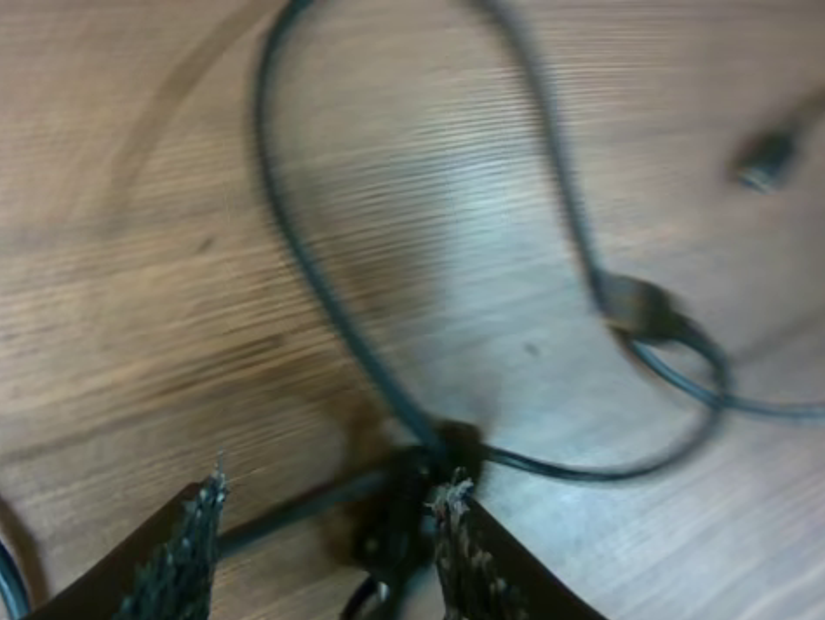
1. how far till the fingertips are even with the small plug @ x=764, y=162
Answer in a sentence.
The approach depth from the fingertips to the small plug @ x=764, y=162 is about 22.9 cm.
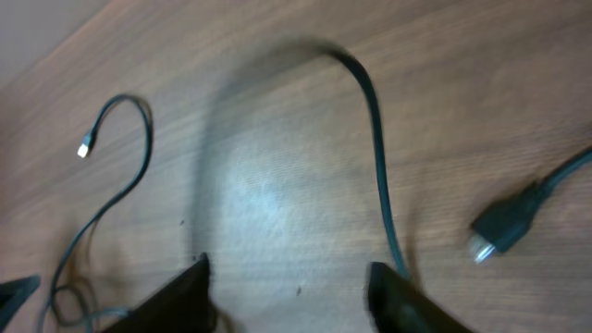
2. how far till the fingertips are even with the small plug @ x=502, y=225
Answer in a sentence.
The approach depth from the fingertips to the small plug @ x=502, y=225 is about 6.6 cm.
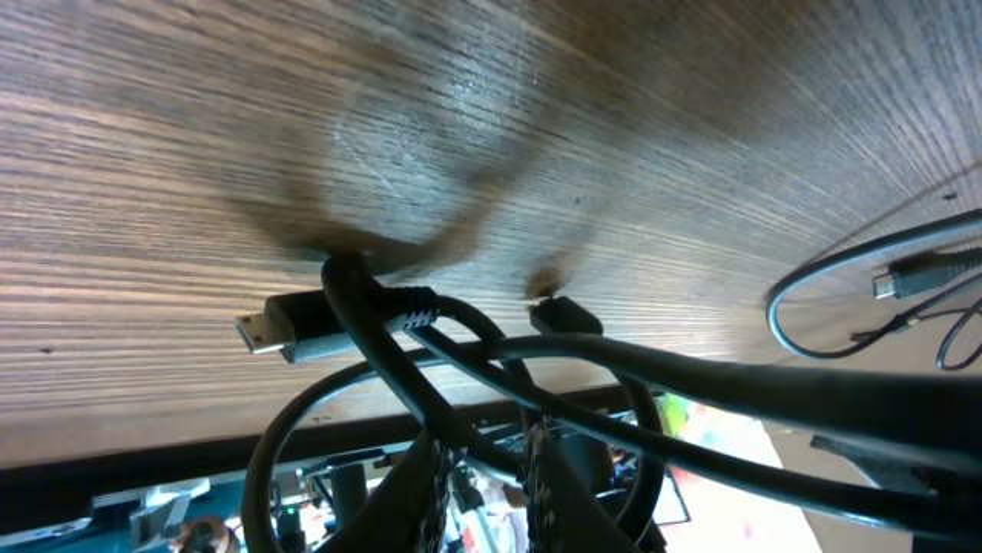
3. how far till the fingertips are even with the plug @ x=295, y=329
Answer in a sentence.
The approach depth from the fingertips to the plug @ x=295, y=329 is about 1.5 cm.
